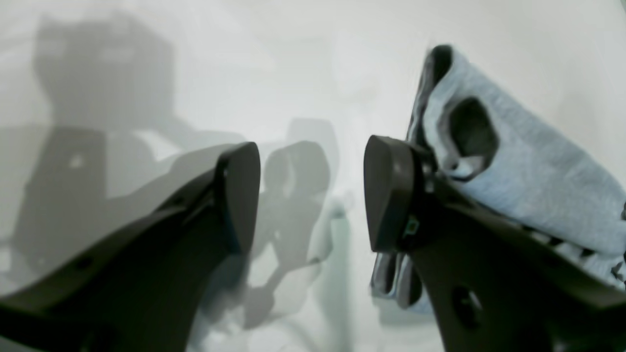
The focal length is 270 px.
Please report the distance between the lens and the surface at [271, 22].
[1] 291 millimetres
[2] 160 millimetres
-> [2] 160 millimetres
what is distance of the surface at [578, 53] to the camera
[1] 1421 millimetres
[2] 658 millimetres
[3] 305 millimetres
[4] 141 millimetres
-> [3] 305 millimetres
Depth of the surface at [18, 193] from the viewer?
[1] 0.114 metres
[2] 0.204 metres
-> [1] 0.114 metres
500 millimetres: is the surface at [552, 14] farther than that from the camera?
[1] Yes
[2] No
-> [2] No
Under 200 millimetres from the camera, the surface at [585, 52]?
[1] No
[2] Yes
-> [1] No
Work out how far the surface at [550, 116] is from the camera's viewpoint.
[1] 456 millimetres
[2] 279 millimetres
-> [2] 279 millimetres
